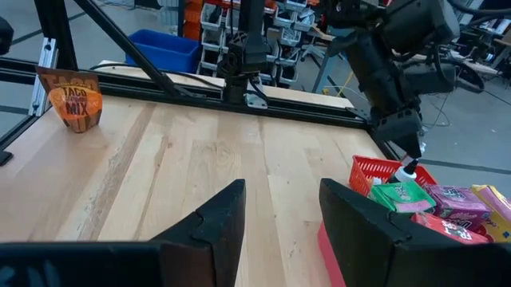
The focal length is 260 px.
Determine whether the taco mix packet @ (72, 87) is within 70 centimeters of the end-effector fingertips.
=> Yep
